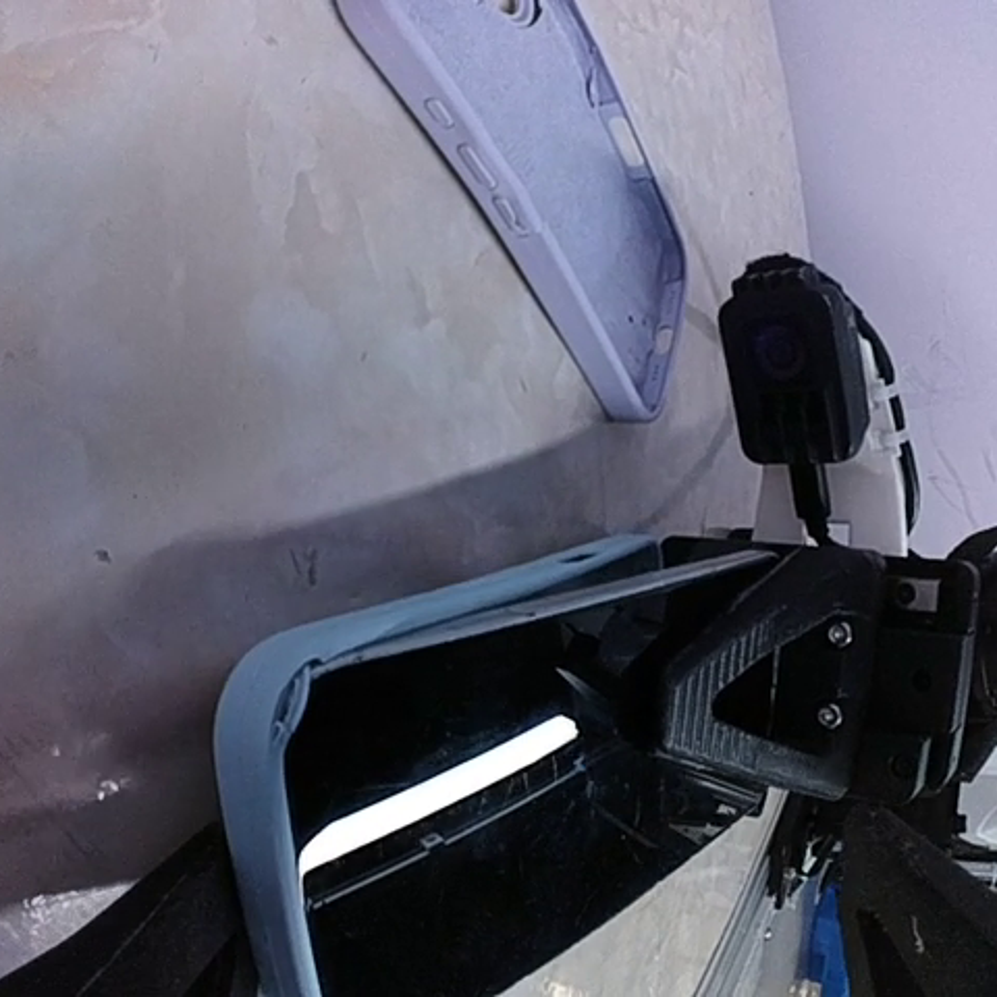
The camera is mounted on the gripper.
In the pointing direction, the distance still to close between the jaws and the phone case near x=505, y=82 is 0.118 metres.
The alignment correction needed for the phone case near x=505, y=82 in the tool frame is 0.008 metres to the left and 0.108 metres up.
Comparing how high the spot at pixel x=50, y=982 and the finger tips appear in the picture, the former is lower.
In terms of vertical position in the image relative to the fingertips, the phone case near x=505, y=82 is further up.
